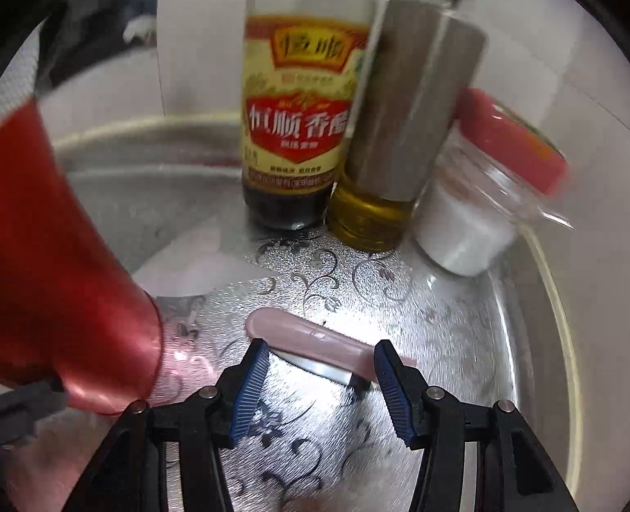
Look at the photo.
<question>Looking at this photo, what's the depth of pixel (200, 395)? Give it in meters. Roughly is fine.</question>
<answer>around 0.07m</answer>
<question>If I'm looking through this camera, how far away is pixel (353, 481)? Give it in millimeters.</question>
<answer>around 88mm</answer>
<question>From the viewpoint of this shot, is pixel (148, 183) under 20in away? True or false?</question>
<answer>true</answer>
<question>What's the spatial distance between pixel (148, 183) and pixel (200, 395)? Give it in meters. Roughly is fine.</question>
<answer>around 0.21m</answer>
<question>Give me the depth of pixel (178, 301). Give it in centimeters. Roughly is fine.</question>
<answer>around 14cm</answer>
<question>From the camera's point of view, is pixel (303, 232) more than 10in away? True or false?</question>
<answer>false</answer>
